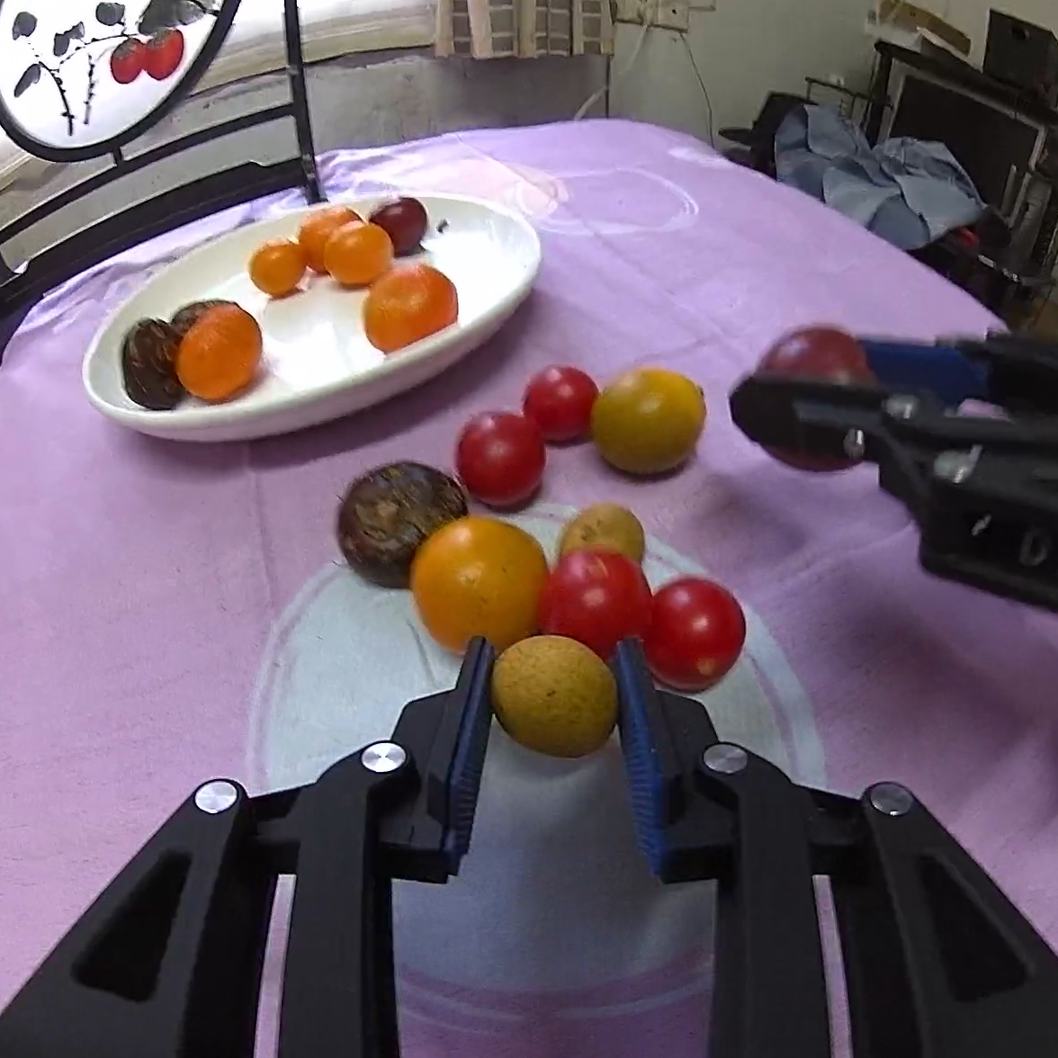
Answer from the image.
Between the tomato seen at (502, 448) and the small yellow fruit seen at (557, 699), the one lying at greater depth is the tomato.
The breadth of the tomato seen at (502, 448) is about 2.9cm.
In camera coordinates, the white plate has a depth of 23.7cm.
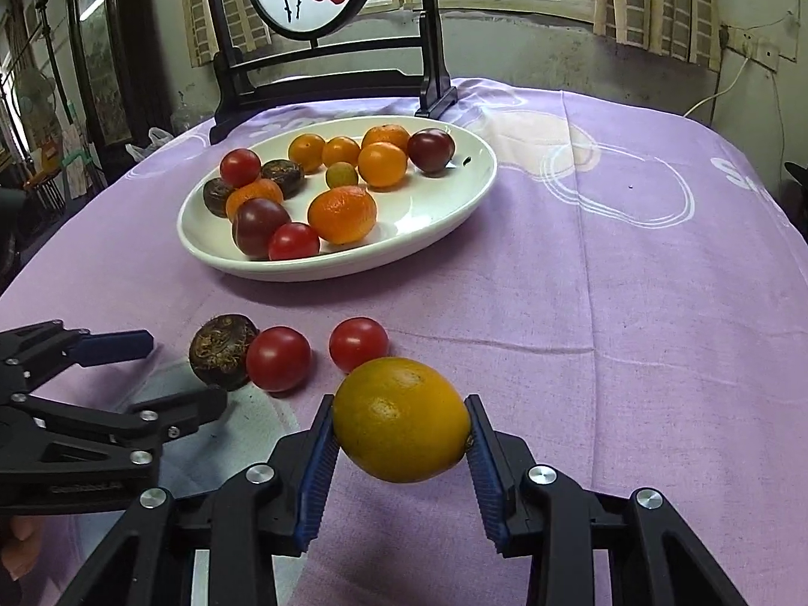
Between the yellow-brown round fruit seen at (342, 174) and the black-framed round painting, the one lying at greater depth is the black-framed round painting.
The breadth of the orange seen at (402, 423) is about 3.7cm.
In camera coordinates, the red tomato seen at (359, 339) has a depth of 16.5cm.
